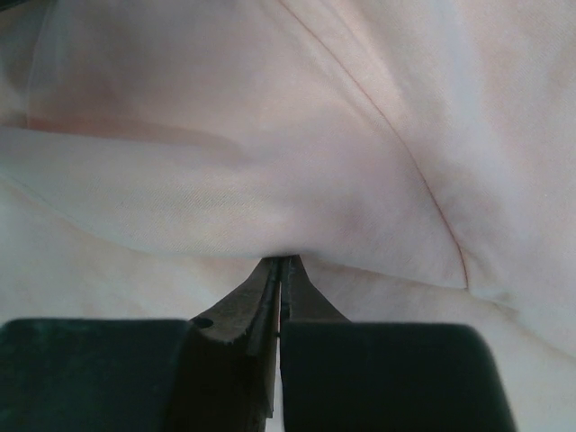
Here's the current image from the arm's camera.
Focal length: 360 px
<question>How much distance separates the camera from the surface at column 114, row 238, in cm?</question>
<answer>14.2 centimeters</answer>
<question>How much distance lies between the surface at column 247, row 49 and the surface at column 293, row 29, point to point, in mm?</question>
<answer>19 millimeters</answer>
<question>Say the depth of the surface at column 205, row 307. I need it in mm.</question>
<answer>162 millimeters</answer>
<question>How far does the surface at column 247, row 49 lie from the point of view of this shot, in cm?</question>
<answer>13.2 centimeters</answer>
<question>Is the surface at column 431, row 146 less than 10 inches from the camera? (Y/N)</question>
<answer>Y</answer>
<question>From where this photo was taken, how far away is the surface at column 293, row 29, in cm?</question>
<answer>12.8 centimeters</answer>
